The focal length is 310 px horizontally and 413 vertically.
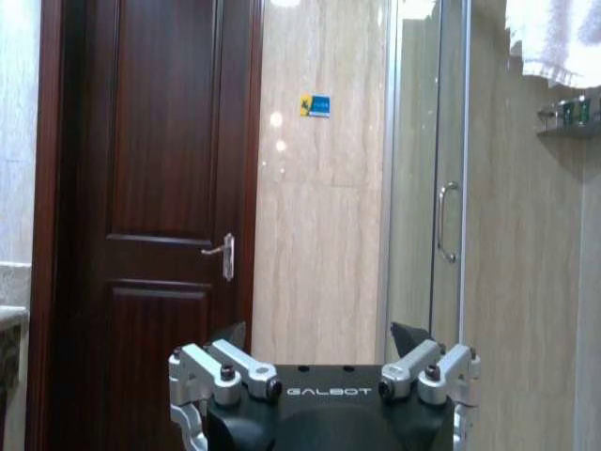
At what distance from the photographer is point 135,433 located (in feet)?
4.263

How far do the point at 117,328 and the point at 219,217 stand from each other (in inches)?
21.87

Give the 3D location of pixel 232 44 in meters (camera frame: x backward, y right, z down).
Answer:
(-1.325, -0.308, -0.609)

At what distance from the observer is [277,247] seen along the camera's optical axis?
1241 millimetres

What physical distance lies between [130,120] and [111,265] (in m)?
0.469

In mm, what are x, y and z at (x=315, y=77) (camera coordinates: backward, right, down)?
(-1259, 55, -475)

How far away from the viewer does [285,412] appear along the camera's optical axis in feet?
0.396

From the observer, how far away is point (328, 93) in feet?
4.140

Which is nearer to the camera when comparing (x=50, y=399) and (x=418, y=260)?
(x=418, y=260)

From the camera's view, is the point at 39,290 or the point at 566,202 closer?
the point at 566,202

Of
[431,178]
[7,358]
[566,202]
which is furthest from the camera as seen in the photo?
[7,358]

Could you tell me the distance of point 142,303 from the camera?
1.295 meters

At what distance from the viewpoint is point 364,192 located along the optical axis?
1.272 metres

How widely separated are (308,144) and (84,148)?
942mm

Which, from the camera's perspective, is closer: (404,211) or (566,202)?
(566,202)

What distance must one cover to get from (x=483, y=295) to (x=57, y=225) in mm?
1551

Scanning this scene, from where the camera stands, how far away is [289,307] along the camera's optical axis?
4.083 feet

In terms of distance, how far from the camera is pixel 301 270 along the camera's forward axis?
1.249 meters

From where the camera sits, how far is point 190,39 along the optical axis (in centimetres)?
131.2

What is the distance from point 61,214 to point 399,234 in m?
1.360

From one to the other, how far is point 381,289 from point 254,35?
0.942 m

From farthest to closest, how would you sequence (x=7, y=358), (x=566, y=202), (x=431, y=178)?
(x=7, y=358)
(x=566, y=202)
(x=431, y=178)

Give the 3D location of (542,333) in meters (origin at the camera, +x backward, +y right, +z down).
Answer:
(-0.974, 0.778, 0.251)
